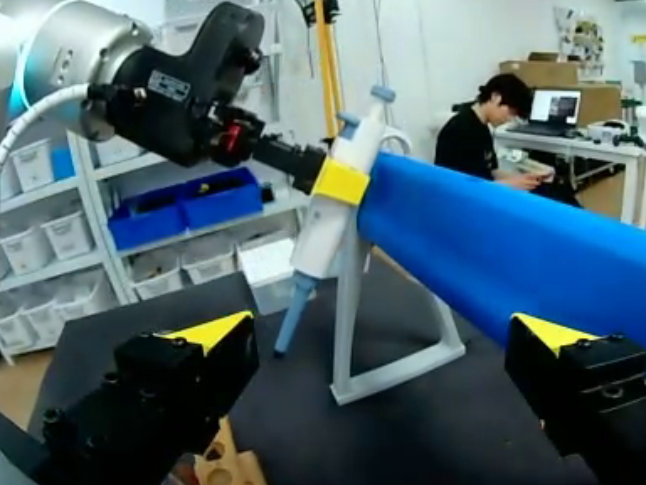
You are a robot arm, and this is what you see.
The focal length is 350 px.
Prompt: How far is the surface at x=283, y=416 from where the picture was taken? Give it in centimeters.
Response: About 37.3 centimeters.

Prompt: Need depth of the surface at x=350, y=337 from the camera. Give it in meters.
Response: Roughly 0.350 meters.

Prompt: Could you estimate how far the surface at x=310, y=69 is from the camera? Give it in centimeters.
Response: 219.9 centimeters, roughly.

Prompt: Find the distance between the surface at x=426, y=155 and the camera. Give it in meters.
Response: 2.727 meters or so.

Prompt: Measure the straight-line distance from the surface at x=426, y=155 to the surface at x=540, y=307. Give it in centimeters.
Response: approx 281.2 centimeters

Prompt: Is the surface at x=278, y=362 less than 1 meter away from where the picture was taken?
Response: Yes.

